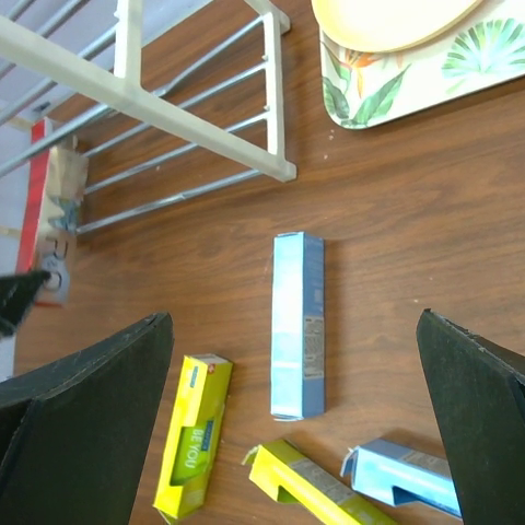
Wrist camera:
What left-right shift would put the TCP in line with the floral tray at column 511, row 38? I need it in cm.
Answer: Right by 16.5 cm
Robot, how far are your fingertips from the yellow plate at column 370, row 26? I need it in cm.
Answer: 35.1 cm
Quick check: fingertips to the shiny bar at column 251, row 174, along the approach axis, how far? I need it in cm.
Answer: 27.3 cm
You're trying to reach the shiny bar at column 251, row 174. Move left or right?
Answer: Left
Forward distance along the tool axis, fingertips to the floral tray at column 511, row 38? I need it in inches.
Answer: 10.4 in
